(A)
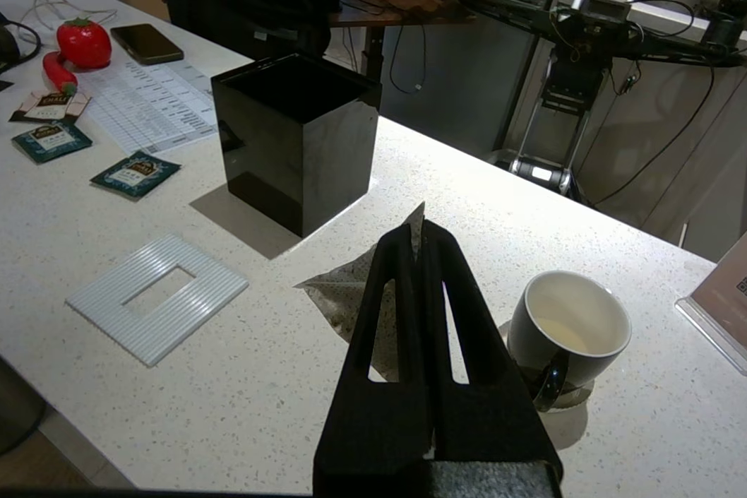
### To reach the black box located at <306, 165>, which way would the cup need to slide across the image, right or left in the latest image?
Left

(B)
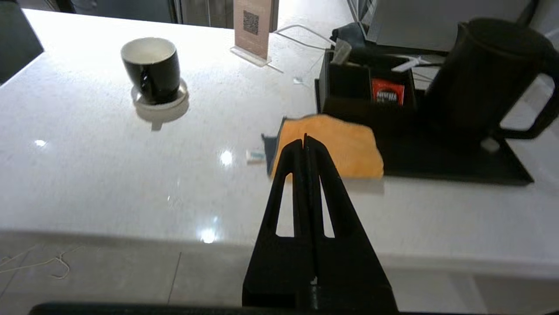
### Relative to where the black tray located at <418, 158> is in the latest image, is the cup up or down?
Up

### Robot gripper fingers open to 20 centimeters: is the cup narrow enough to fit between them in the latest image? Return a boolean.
True

